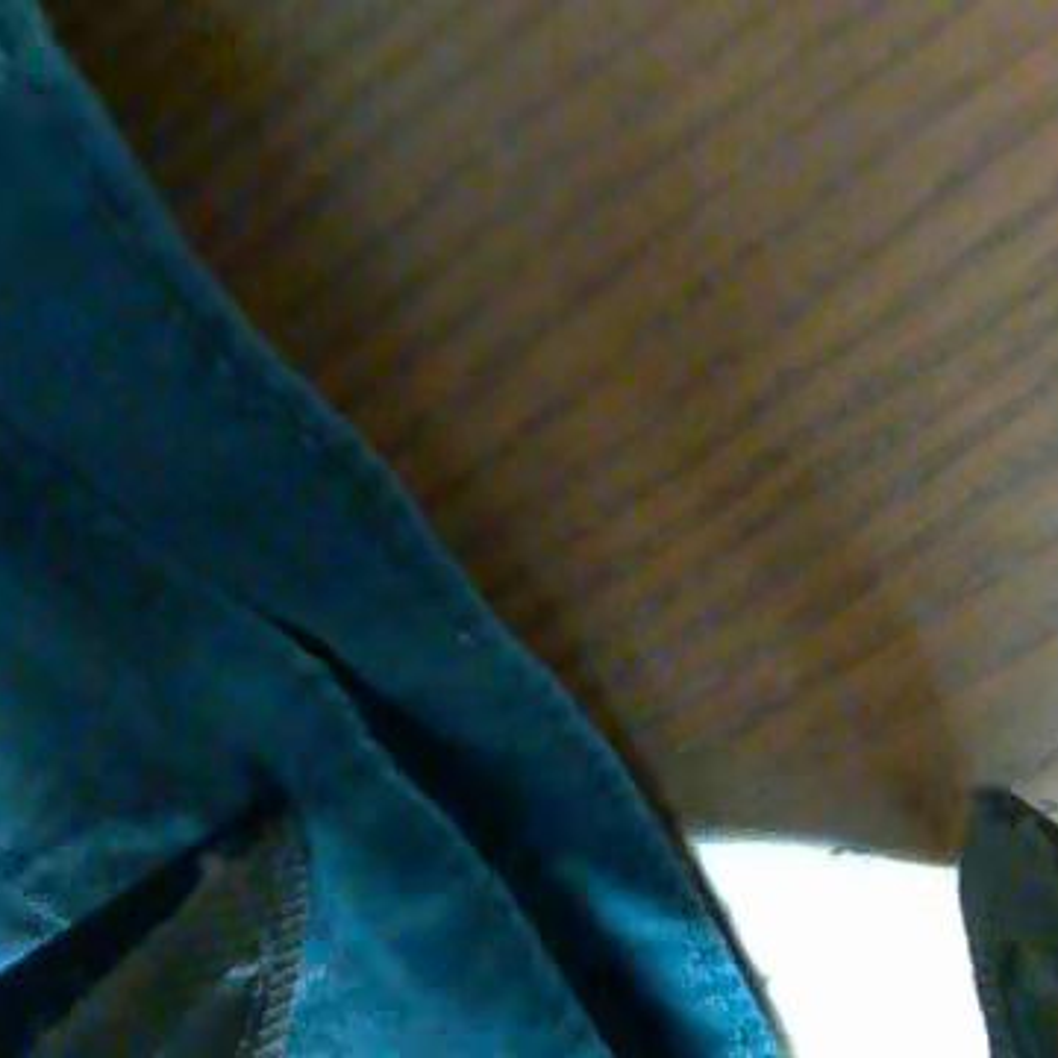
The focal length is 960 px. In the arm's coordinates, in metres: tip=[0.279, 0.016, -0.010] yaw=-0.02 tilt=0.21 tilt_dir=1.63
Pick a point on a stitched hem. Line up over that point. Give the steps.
Stitched hem: pixel (371, 733)
Going straight down, the gripper lands at: (623, 874)
Error right in the image: about -0.023 m
Error up in the image: about 0.017 m
Image right, in the arm's axes = (cos(yaw), sin(yaw)) = (cos(-0.02), sin(-0.02)) = (1.000, -0.020)
Image up, in the arm's axes = (-sin(yaw), cos(yaw)) = (0.020, 1.000)
Move = error right * image right + error up * image up = -0.023 * (1.000, -0.020) + 0.017 * (0.020, 1.000) = (-0.023, 0.017) m
Target = tip + move = (0.279, 0.016) + (-0.023, 0.017) = (0.256, 0.033) m
Length of the move = sqrt((-0.023)^2 + 0.017^2) = 0.029 m
Lined up before the move (within 0.02 m)? 0.029 >= 0.02, so no
